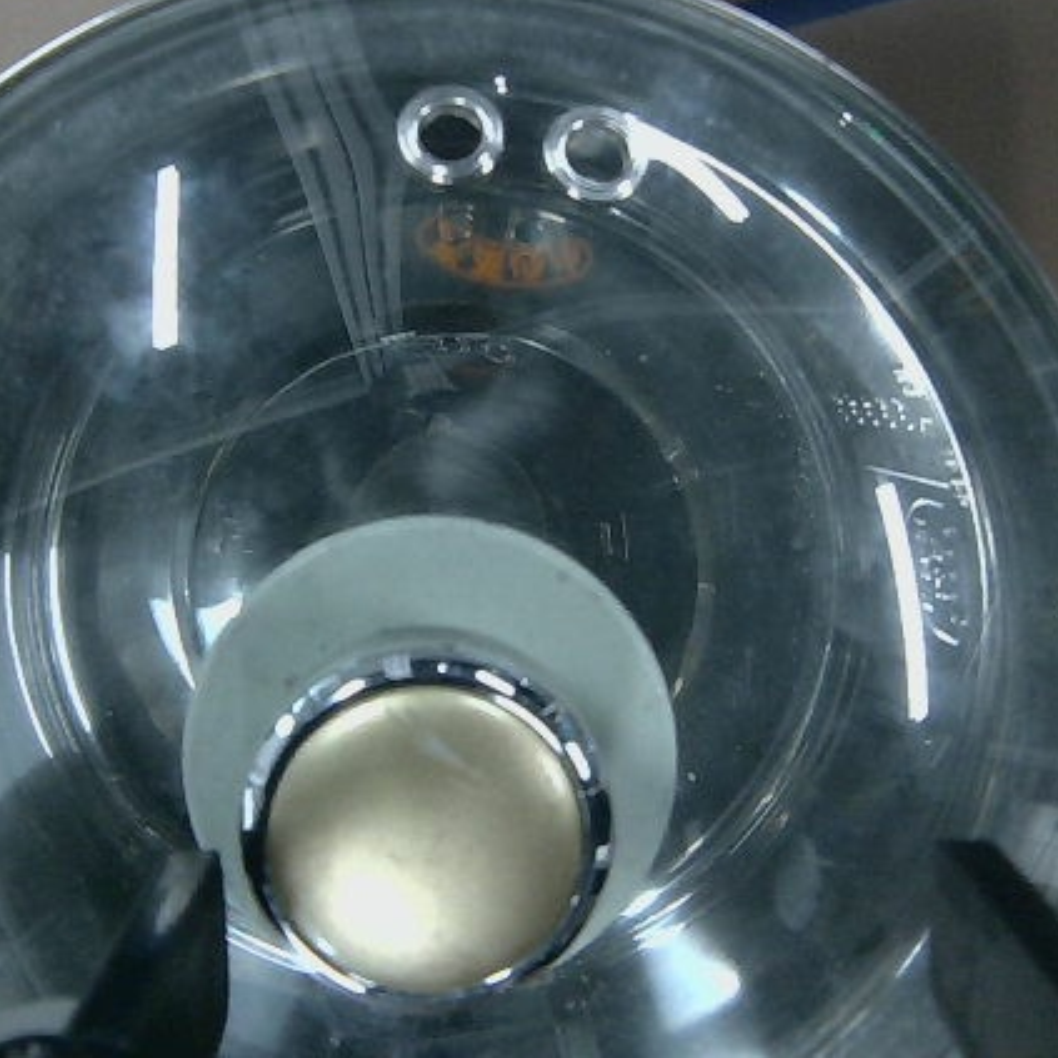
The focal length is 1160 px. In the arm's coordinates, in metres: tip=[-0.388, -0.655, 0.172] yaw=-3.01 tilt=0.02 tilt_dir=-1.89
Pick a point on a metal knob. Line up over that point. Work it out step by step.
Metal knob: at (431, 829)
Spot straight below the gripper: (569, 877)
Offset right in the image ~ -0.018 m
Offset up in the image ~ 0.017 m
Image right, in the arm's axes = (cos(yaw), sin(yaw)) = (cos(-3.01), sin(-3.01)) = (-0.991, -0.131)
Image up, in the arm's axes = (-sin(yaw), cos(yaw)) = (0.131, -0.991)
Move = offset right * image right + offset up * image up = -0.018 * (-0.991, -0.131) + 0.017 * (0.131, -0.991) = (0.020, -0.014) m
Goal = tip + move = (-0.388, -0.655) + (0.020, -0.014) = (-0.368, -0.669) m
Length of the move = sqrt(0.020**2 + (-0.014)**2) = 0.024 m
Lined up before the move (within 0.02 m)? 0.024 >= 0.02, so no
